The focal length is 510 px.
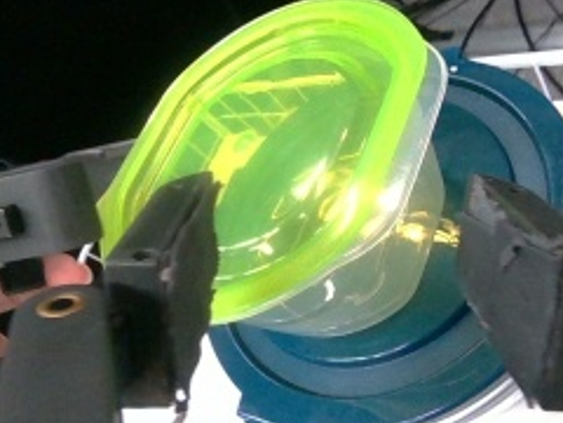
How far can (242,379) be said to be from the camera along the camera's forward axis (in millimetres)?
183

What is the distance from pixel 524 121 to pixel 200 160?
0.362 ft

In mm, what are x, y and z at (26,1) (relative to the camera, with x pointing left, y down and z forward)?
(448, -370, 883)

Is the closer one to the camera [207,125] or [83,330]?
[83,330]

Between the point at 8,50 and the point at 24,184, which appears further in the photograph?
the point at 8,50

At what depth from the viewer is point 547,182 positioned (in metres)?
0.15

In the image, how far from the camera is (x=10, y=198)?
13.3cm

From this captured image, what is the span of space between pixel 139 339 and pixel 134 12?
1.08 metres

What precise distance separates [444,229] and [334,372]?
5.9cm

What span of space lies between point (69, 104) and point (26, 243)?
931mm

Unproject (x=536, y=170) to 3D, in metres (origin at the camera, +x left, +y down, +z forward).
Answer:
(-0.079, -0.013, 0.155)

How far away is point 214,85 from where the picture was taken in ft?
0.60

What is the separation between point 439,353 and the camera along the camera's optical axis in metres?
0.15

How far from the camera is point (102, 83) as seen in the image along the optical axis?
3.326 feet

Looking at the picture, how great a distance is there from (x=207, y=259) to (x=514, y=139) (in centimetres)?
11.9

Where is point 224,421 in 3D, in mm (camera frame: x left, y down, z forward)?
(56, 206, 510)

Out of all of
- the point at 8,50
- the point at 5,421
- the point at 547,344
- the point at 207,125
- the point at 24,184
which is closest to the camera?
the point at 5,421

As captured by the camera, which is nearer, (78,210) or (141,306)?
(141,306)

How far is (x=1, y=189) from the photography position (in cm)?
13.3

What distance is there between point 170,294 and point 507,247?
53 millimetres

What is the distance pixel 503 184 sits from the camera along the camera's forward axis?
9.3cm

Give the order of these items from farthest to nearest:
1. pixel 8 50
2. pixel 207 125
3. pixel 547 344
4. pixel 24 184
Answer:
pixel 8 50 > pixel 207 125 > pixel 24 184 > pixel 547 344

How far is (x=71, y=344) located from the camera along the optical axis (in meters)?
0.06
